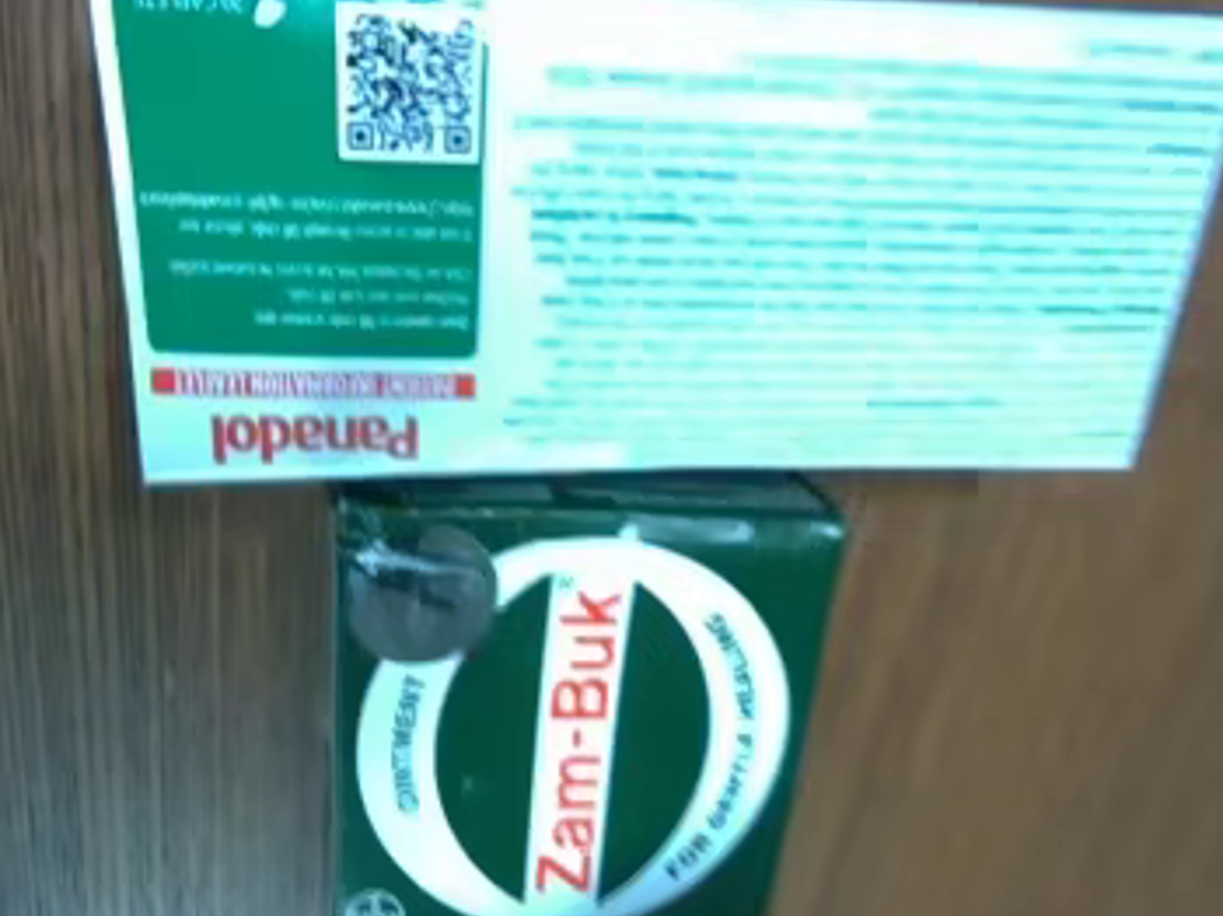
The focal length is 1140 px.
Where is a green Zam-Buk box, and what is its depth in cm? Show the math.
Location: (581, 617)
Endpoints: (340, 714), (808, 714)
Size in pixels = 808 − 340 = 468 px
Physical size ≈ 6.1 cm
Depth = focal length × physical size ÷ size in pixels = 1140 × 6.1 ÷ 468 = 14.9 cm
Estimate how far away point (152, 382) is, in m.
0.118
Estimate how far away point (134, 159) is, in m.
0.108
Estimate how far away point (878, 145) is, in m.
0.120
